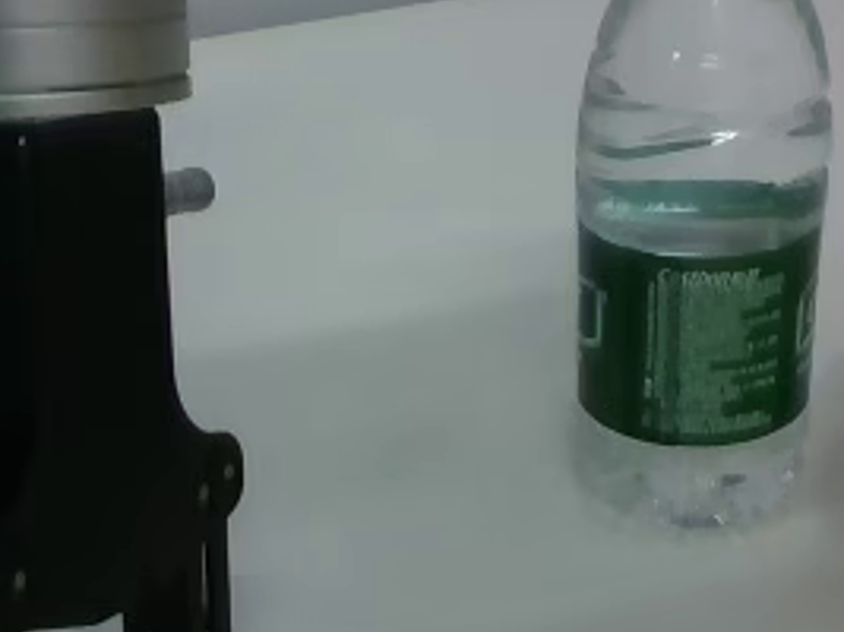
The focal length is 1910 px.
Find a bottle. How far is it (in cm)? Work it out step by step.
Position in the image: (703, 99)
Endpoints: (579, 163), (826, 165)
Apparent size = √((826 − 579)² + (165 − 163)²) = 247 px
Physical size ≈ 5.8 cm
Distance = focal length × physical size / apparent size = 1910 × 5.8 / 247 = 44.9 cm
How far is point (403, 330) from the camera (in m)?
0.616
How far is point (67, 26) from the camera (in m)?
0.329
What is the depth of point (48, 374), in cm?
34.2
